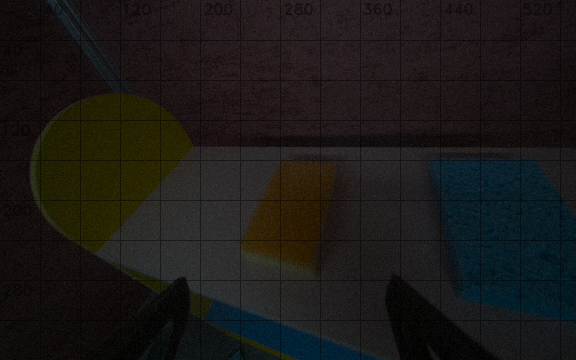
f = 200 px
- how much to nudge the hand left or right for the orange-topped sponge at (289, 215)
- right by 0.4 cm
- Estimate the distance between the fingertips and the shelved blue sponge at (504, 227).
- about 16.6 cm
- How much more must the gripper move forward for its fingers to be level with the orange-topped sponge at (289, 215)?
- about 9.4 cm
